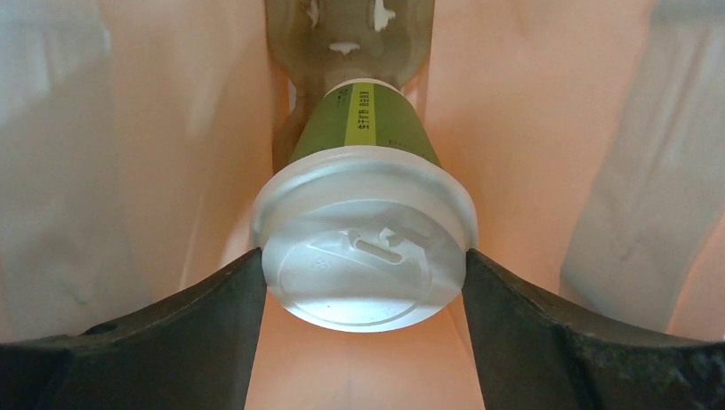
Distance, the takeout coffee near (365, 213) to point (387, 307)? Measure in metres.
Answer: about 0.04 m
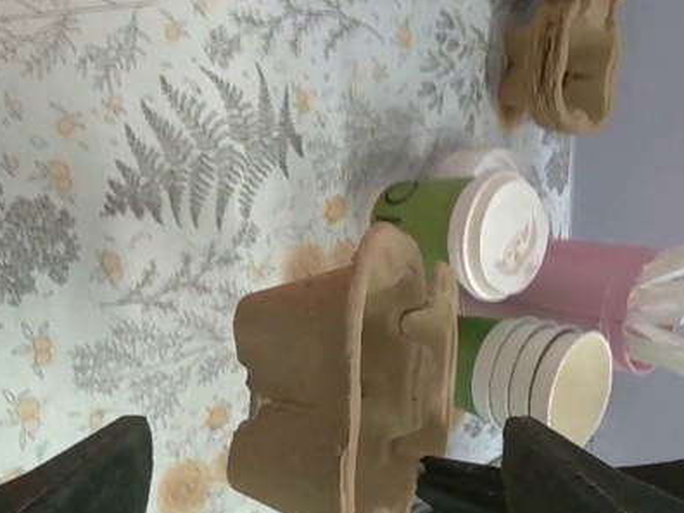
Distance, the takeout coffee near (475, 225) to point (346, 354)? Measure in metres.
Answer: about 0.32 m
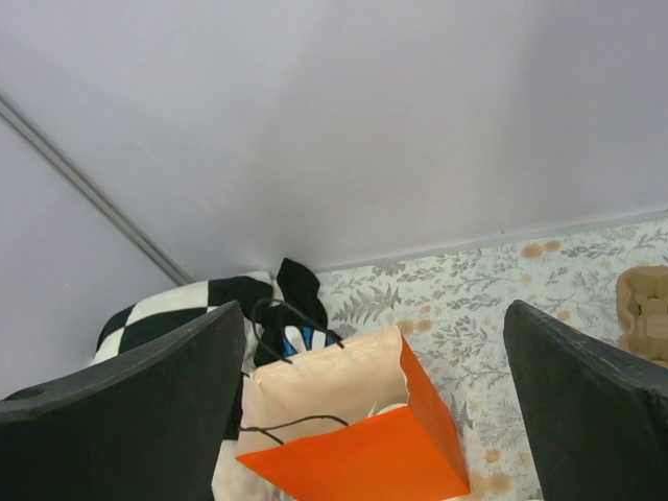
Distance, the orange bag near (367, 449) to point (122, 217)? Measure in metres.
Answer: about 0.85 m
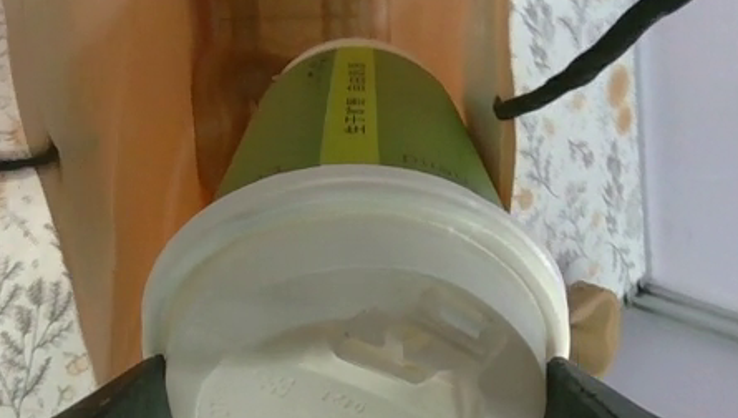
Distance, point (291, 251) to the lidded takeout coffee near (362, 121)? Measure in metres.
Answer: about 0.04 m
